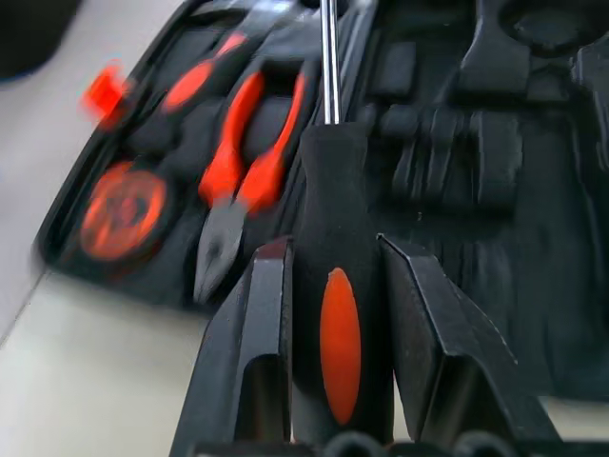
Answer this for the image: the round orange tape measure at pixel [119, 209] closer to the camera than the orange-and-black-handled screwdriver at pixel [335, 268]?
No

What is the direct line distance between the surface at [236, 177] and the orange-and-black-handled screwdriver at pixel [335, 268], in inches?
4.7 inches

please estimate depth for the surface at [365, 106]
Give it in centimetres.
20.0 centimetres

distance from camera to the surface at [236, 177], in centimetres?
18.7 centimetres

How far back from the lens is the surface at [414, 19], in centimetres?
22.6 centimetres

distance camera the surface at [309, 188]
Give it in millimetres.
93 millimetres

